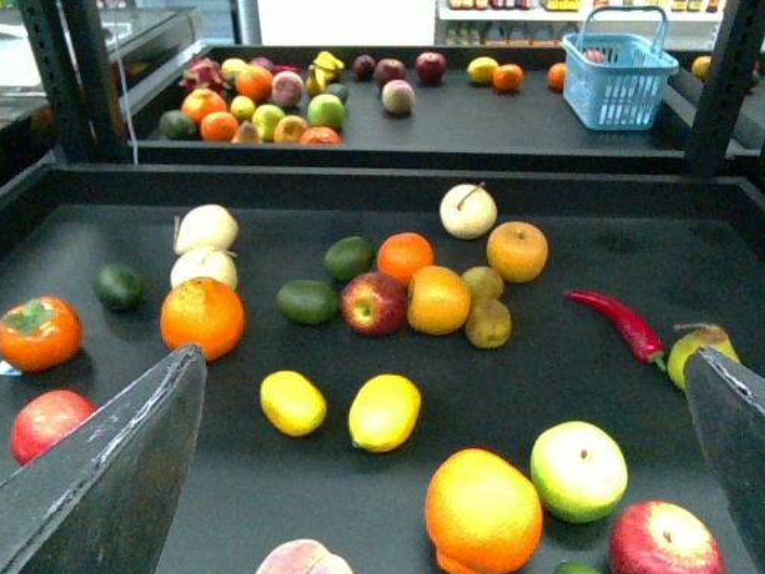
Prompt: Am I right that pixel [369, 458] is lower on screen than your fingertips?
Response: Yes.

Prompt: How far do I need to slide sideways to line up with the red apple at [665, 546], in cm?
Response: Looks like 19.8 cm right.

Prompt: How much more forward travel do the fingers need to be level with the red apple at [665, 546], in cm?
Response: 18.9 cm forward.

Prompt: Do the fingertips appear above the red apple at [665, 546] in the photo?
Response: Yes.

